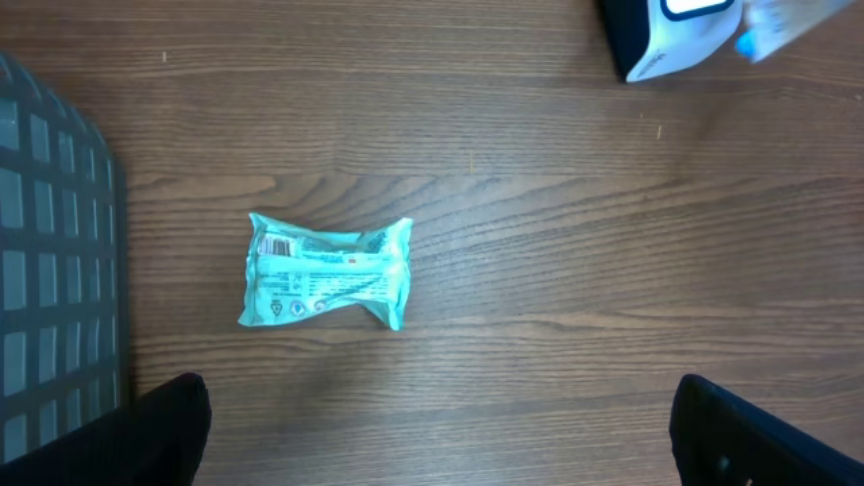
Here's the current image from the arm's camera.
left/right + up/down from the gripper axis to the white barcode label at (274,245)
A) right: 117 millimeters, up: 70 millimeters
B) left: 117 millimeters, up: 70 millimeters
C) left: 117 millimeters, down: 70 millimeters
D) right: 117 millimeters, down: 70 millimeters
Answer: C
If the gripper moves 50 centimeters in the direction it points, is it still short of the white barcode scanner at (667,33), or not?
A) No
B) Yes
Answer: A
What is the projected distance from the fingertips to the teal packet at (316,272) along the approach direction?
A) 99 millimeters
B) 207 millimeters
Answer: B
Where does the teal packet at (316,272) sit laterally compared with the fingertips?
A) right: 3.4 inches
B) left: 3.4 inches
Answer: B
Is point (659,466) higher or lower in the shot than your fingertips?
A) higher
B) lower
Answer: B
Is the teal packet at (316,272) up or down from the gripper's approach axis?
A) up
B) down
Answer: B
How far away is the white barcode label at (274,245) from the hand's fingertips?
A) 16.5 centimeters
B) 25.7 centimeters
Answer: B
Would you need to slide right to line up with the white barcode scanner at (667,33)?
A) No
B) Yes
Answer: B
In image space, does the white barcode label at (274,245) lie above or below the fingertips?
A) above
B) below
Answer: A
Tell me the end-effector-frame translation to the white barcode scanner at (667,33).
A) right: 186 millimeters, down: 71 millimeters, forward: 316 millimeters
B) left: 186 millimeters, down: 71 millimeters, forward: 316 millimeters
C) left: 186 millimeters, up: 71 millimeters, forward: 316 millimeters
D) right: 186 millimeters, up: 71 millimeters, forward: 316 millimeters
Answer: D
